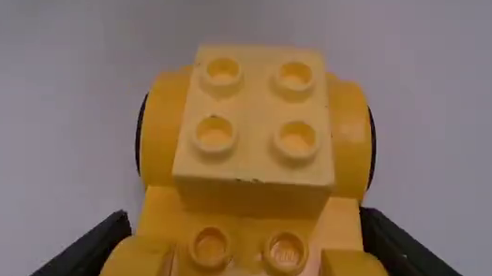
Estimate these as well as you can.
**Question:** How much do the fingers need to go left or right to get in line with the paler four-stud brick located at (256,115) in centimetres?
**Answer:** 0.2 centimeters right

**Question:** To get the paler four-stud brick located at (256,115) straight ahead of the gripper, up or down in its camera view?
**Answer:** up

**Question:** Camera-to-paler four-stud brick located at (256,115) range in centimetres?
**Answer:** about 7.8 centimeters

